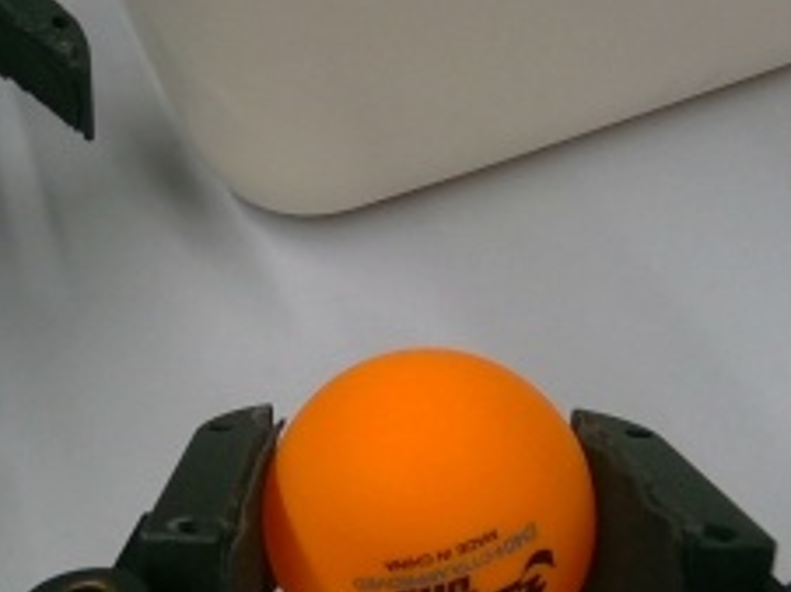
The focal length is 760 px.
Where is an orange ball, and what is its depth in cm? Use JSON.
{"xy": [425, 488], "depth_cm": 6.6}
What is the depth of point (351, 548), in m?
0.07
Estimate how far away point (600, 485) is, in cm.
8.1
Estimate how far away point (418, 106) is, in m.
0.17
